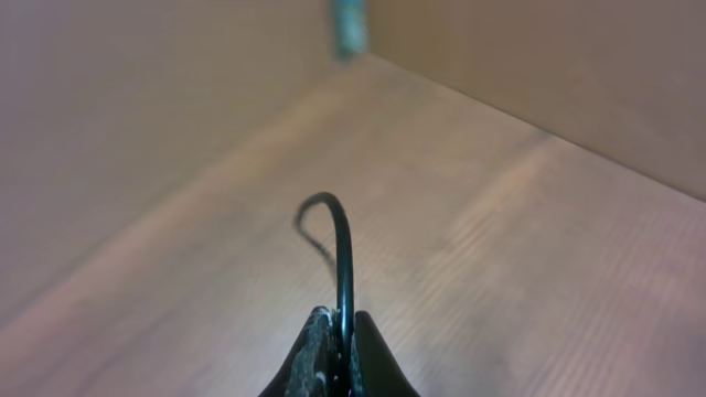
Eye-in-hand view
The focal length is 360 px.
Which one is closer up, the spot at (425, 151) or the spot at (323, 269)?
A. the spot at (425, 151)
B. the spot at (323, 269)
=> B
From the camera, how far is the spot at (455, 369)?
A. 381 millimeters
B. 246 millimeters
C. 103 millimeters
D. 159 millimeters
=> A
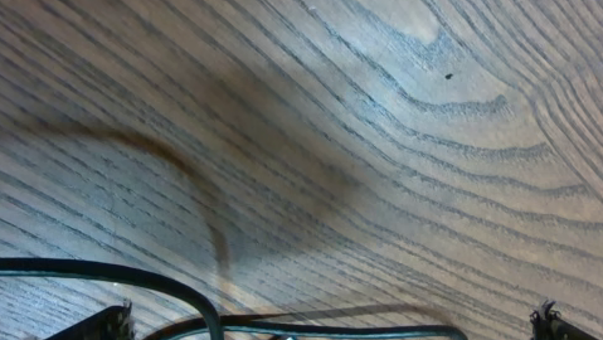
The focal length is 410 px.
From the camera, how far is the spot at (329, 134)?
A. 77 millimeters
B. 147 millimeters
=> B
